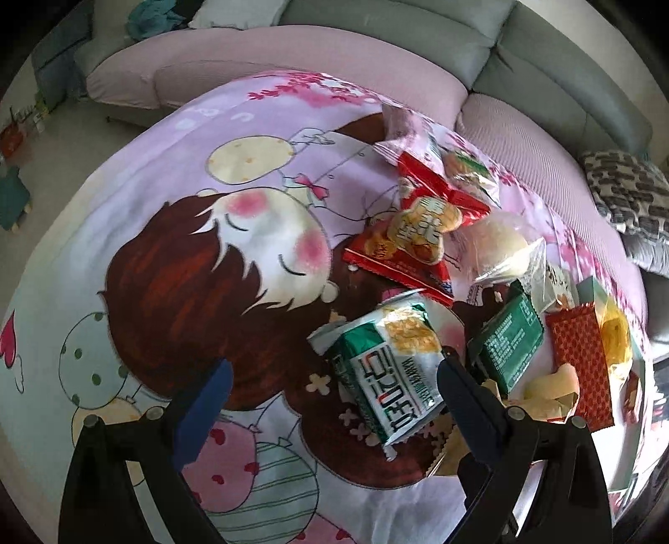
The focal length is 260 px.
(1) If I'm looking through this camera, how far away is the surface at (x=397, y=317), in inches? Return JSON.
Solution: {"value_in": 4.9}
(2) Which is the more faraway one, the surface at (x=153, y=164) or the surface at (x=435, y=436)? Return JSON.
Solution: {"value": "surface at (x=153, y=164)"}
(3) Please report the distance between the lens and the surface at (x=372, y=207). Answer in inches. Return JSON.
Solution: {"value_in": 6.8}
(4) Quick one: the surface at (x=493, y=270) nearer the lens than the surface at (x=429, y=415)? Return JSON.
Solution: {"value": false}
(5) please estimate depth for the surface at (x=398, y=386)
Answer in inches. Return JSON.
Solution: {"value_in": 4.4}
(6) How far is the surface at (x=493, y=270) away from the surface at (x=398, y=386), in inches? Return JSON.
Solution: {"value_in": 4.0}
